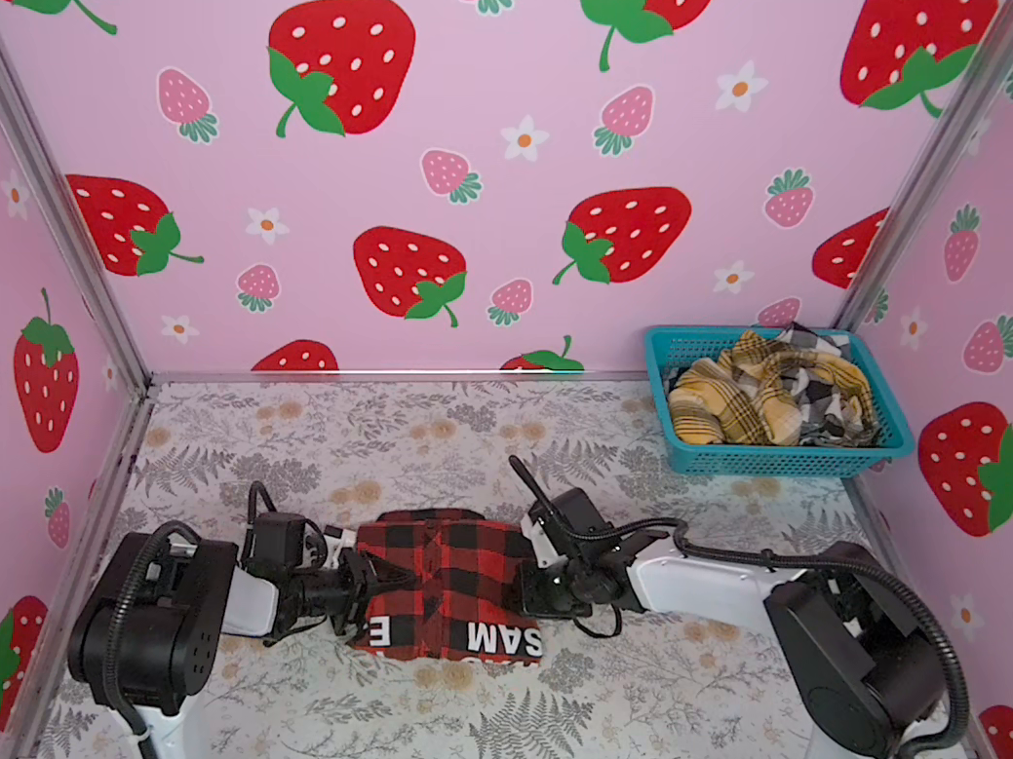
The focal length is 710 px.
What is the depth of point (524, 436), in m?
1.155
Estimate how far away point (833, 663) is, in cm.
48.9
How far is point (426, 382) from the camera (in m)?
1.221
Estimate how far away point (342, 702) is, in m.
0.882
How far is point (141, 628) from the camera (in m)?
0.525
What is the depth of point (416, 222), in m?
1.054
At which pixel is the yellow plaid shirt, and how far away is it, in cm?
(743, 397), 105.9 cm
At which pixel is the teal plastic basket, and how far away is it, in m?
(734, 402), 1.058 m
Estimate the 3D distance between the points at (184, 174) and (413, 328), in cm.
41.6
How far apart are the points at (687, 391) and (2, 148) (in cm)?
99.1
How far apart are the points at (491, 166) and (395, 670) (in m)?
0.690
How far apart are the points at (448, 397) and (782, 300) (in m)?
0.569
